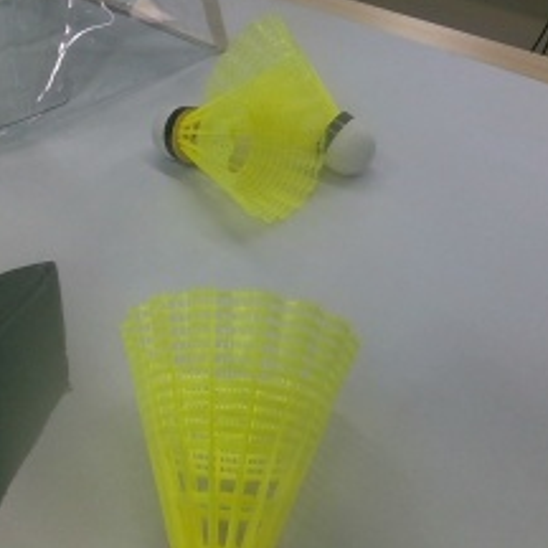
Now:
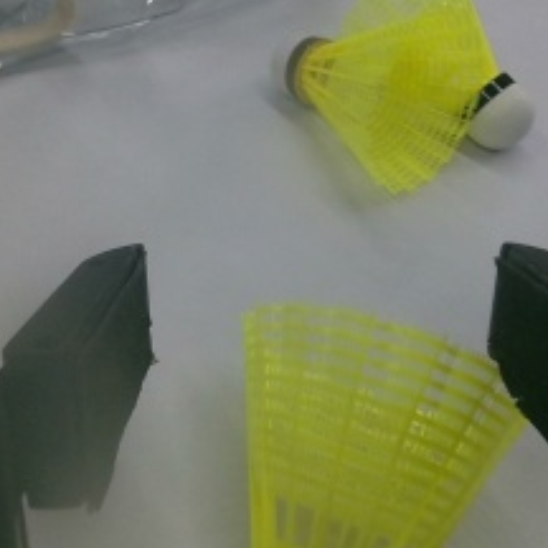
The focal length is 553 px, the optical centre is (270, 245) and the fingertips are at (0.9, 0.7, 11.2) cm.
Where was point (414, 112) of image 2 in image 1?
[278, 155]
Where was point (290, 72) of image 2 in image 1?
[168, 138]
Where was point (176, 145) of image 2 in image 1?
[76, 214]
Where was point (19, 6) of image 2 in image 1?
out of view
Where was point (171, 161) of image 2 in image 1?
[73, 227]
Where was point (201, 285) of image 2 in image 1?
[108, 322]
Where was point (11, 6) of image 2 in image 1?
out of view
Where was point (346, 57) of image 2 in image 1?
[208, 117]
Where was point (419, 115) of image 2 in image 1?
[282, 156]
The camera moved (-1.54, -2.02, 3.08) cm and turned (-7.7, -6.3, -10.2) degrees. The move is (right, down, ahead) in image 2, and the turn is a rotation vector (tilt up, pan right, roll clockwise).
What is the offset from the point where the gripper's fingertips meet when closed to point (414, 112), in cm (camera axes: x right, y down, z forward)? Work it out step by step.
In image 1: (278, 155)
Lens distortion: small
Without the rotation = (278, 155) rotated by (7.7, 6.3, 10.2) degrees = (363, 84)
Shift in x = 363 - 414 = -51 px
Pixels from centre = 363 - 270 = 93 px
Depth = (focal length * move right - pixels from centre * move ahead) / shift = (553 * (-1.54) - 93 * 3.08) / (-51) = (-851.62 - 286.44) / (-51) = -1138.06 / (-51) = 22.3 cm
Right of the camera = (x - centre x) * depth / focal length = (414 - 270) * 22.3 / 553 = 5.8 cm
Down from the camera = (y - centre y) * depth / focal length = (112 - 245) * 22.3 / 553 = -5.4 cm
From the fingertips = (right, down, depth) - fingertips = (5.8, -5.4, 22.3) - (0.9, 0.7, 11.2) = (4.9, -6.1, 11.1) cm
Between the fingers? no
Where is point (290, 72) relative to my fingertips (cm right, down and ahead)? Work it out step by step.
In image 1: (168, 138)
Lens distortion: small
Without the rotation = (168, 138) rotated by (7.7, 6.3, 10.2) degrees = (255, 49)
Shift in x = 255 - 290 = -35 px
Pixels from centre = 255 - 270 = -15 px
Depth = (focal length * move right - pixels from centre * move ahead) / shift = (553 * (-1.54) - (-15) * 3.08) / (-35) = (-851.62 - (-46.2)) / (-35) = -805.42 / (-35) = 23.0 cm
Right of the camera = (x - centre x) * depth / focal length = (290 - 270) * 23.0 / 553 = 0.8 cm
Down from the camera = (y - centre y) * depth / focal length = (72 - 245) * 23.0 / 553 = -7.2 cm
From the fingertips = (right, down, depth) - fingertips = (0.8, -7.2, 23.0) - (0.9, 0.7, 11.2) = (-0.1, -7.9, 11.8) cm
Between the fingers? no
